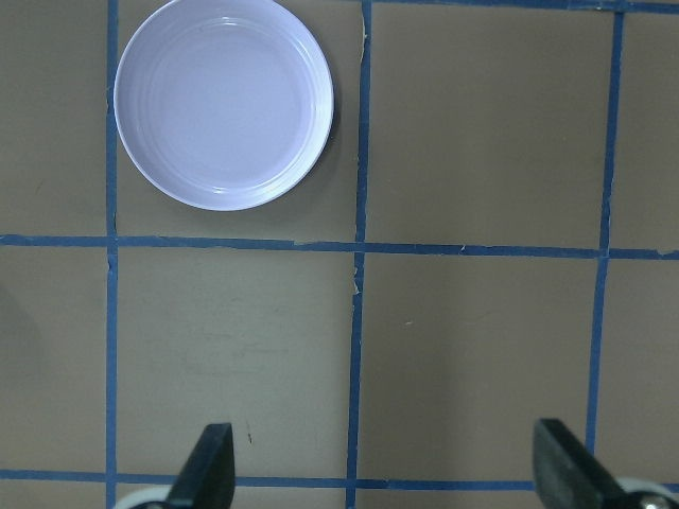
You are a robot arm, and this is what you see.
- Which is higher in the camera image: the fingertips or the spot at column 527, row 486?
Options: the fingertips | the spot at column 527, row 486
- the fingertips
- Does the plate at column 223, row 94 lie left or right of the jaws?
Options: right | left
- left
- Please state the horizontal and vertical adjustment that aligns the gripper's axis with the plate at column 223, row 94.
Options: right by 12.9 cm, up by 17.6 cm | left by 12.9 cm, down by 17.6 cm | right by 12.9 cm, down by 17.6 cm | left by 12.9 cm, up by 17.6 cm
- left by 12.9 cm, up by 17.6 cm
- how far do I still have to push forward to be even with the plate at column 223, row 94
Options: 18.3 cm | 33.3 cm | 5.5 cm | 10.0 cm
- 33.3 cm
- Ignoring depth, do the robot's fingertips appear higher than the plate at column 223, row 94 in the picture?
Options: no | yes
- no
